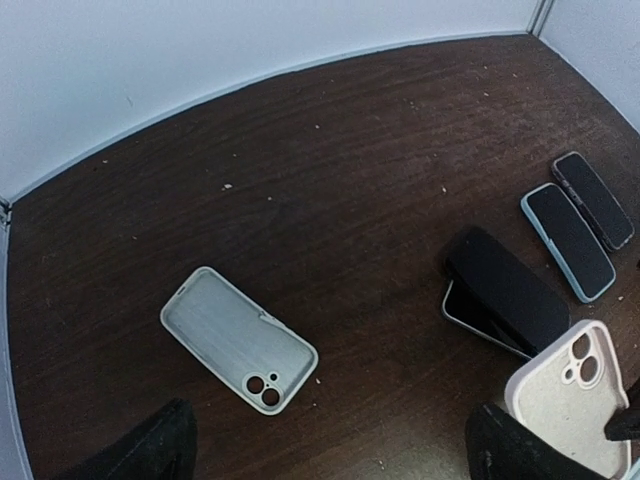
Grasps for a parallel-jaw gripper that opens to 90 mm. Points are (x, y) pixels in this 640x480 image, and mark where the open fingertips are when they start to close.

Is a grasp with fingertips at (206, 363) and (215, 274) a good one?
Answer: No

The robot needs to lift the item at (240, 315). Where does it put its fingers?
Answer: [[205, 374], [265, 303]]

